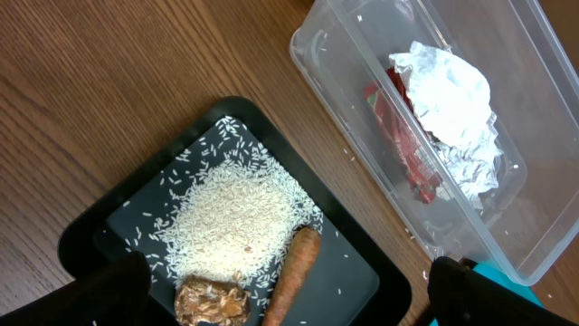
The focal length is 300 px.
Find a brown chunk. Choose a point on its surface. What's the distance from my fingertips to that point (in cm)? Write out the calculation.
Where the fingertips would meet: pixel (287, 268), depth ~ 9.5 cm
Brown chunk: pixel (211, 303), depth ~ 25.3 cm
Forward = object depth - fingertip depth = 25.3 - 9.5 = 15.8 cm
Right of the fingertips ~ -6.8 cm
Down from the fingertips ~ 8.7 cm
Straight-line distance = sqrt(forward**2 + right**2 + down**2) = sqrt(15.8**2 + (-6.8)**2 + 8.7**2) = 19.3 cm
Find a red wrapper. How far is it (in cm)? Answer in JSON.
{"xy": [408, 155], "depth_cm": 28.1}
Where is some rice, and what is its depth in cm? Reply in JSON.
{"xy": [234, 213], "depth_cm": 27.8}
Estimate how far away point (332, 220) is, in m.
0.309
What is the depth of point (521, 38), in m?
0.296
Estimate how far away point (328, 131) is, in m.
0.315
